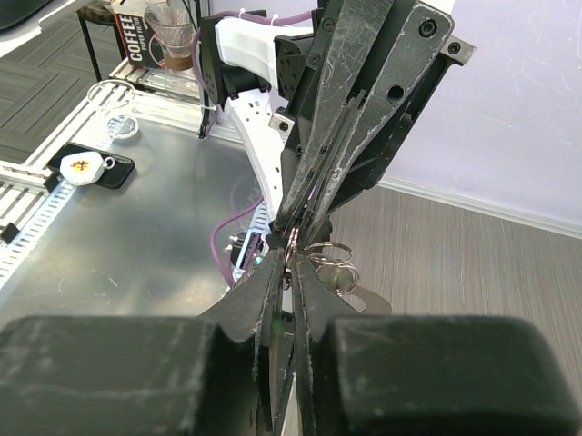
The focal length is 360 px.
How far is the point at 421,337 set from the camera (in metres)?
0.03

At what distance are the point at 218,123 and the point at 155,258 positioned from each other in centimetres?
35.4

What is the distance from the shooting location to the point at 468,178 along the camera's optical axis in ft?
2.64

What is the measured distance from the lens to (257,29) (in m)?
0.40

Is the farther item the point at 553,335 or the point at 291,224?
the point at 553,335

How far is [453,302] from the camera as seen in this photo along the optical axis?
0.63m

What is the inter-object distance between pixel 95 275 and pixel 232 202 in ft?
0.88

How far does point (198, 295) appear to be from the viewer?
583mm

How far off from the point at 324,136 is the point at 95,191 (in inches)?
25.10

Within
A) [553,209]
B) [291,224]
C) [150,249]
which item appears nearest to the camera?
[291,224]

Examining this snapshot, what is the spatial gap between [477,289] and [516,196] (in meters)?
0.30

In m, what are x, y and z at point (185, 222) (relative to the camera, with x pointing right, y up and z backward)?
(-0.197, -0.008, -0.657)

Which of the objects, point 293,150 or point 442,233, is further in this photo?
point 442,233

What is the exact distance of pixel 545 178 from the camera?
29.80 inches

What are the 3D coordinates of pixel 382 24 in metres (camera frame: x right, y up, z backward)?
(0.043, 0.092, -0.168)

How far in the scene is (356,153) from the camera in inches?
6.50

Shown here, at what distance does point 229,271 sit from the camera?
61.3cm
